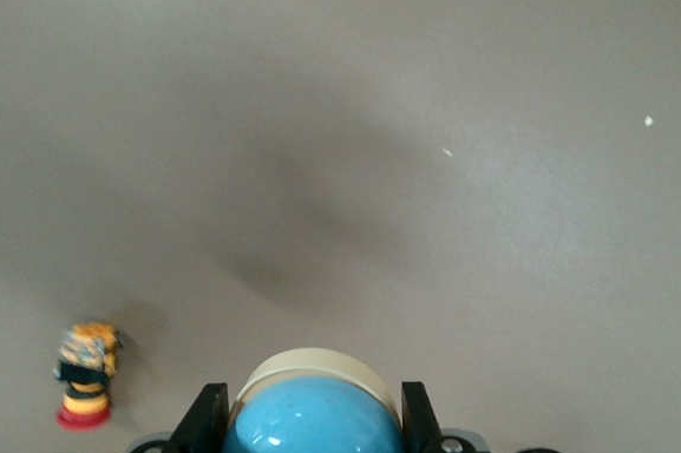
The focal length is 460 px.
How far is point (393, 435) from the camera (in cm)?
13.7
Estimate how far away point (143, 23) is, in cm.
32.3
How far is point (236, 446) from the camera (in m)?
0.13
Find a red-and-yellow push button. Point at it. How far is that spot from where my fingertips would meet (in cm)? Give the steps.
Where the fingertips would meet: at (313, 401), depth: about 16.4 cm
Red-and-yellow push button: at (85, 373), depth: about 34.4 cm
Forward = object depth - fingertip depth = 34.4 - 16.4 = 18.0 cm
Right of the fingertips: about -18.5 cm
Down from the fingertips: about 4.5 cm
Total distance = sqrt(forward^2 + right^2 + down^2) = sqrt(18.0^2 + (-18.5)^2 + 4.5^2) = 26.2 cm
